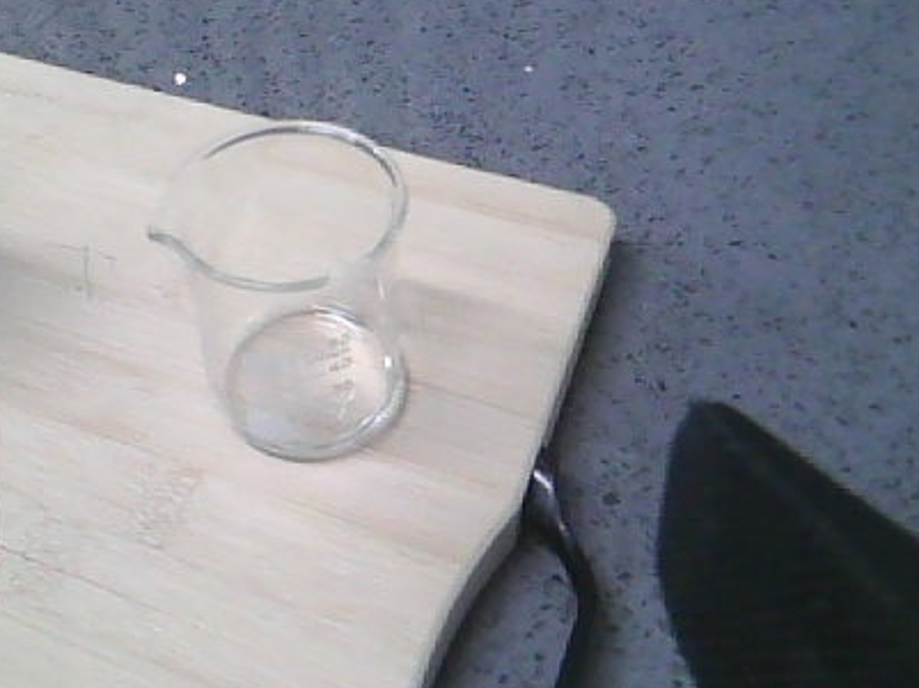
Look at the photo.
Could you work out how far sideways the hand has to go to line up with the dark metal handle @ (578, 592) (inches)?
It's 1.9in to the right.
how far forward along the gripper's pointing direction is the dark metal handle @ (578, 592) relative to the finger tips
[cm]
9.2cm forward.
